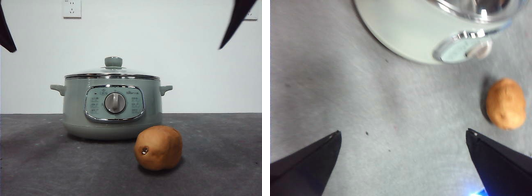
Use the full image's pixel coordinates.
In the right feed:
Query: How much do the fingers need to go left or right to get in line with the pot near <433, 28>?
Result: The left/right gap between the gripper fingers and the pot near <433, 28> measures 3.6cm to the right.
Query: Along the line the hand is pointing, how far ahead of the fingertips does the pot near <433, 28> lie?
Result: The approach depth from the fingertips to the pot near <433, 28> is about 12.5cm.
